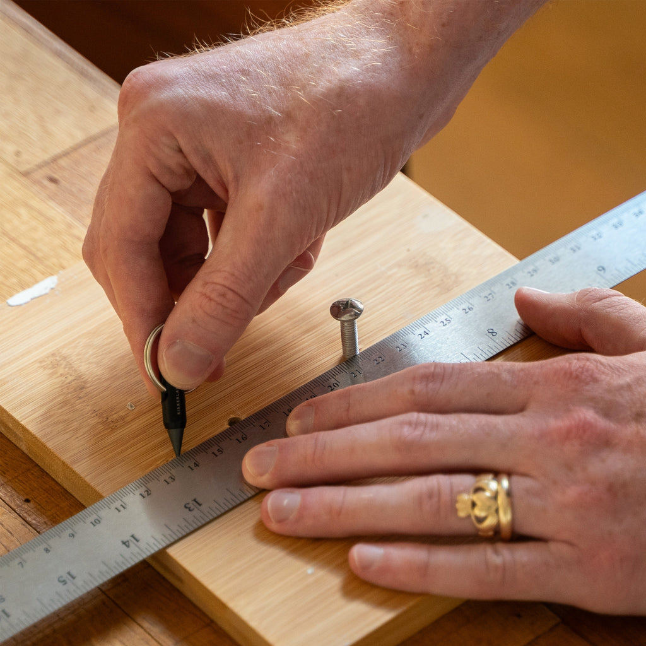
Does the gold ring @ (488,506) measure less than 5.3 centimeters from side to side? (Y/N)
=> Y.
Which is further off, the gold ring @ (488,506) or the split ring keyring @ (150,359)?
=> The split ring keyring.
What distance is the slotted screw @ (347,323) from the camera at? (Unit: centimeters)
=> 46.3 centimeters.
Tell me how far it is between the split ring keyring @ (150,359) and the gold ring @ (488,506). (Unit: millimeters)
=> 140 millimeters.
